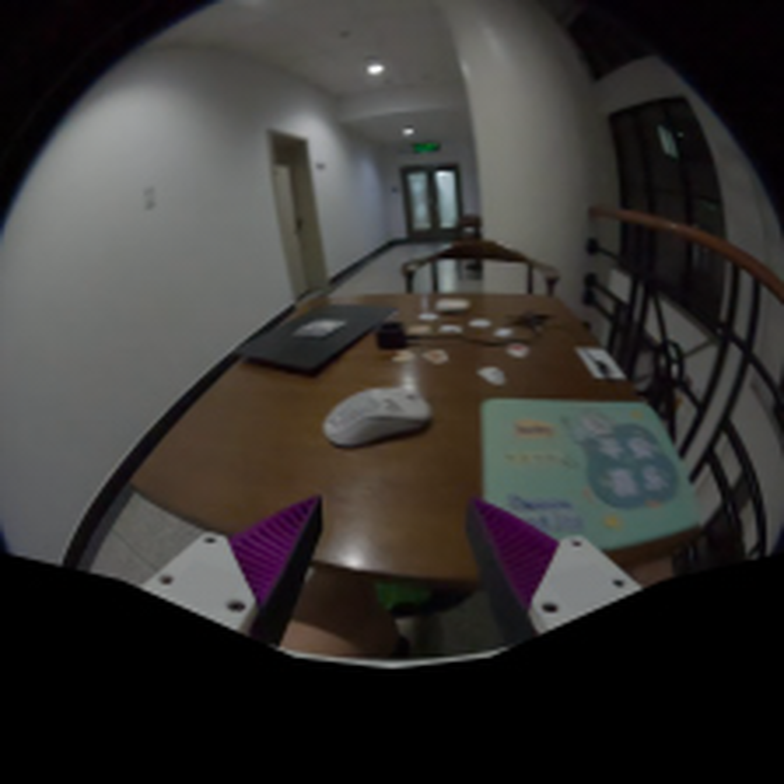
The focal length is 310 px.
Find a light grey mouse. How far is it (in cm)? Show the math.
Position in the image: (372, 418)
Edges: (323, 429), (424, 402)
Size in the image = √((424 - 323)² + (429 - 402)²) = 105 px
Real size ≈ 12.4 cm
Depth = focal length · real size / size in the image = 310 · 12.4 / 105 = 36.6 cm
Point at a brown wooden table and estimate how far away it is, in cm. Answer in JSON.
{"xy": [281, 439], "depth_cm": 35.7}
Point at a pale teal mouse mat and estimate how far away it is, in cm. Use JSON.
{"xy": [586, 463], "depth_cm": 26.8}
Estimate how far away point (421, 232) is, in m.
6.670
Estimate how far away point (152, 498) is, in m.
0.279
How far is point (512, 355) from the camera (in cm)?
47.3
